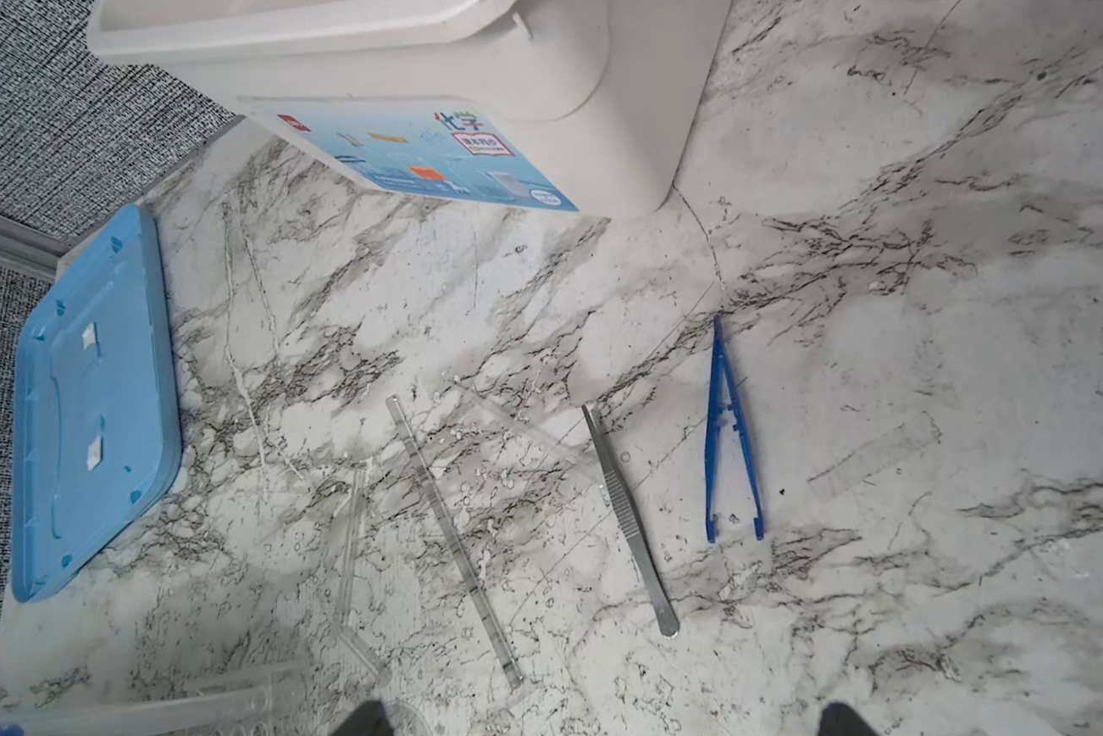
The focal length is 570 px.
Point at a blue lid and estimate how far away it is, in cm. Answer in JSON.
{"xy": [96, 387], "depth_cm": 57.6}
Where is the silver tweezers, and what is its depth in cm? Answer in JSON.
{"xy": [621, 498], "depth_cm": 29.1}
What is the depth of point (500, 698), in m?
0.309
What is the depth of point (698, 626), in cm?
27.1
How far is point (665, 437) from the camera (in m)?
0.300
